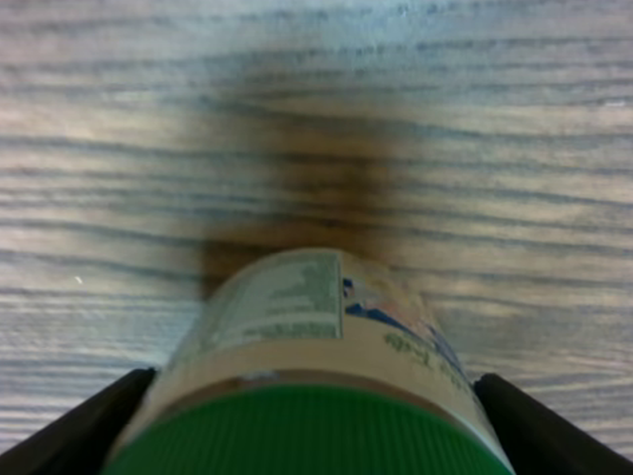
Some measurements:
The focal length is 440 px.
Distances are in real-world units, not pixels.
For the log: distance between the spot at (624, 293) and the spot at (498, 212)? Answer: I get 4.2 cm.
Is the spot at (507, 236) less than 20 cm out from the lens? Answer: Yep
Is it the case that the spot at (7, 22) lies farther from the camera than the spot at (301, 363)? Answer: Yep
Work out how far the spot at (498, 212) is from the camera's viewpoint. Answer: Approximately 11.0 cm.
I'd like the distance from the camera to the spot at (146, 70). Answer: It's about 10.3 cm away.
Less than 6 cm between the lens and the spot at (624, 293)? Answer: Nope
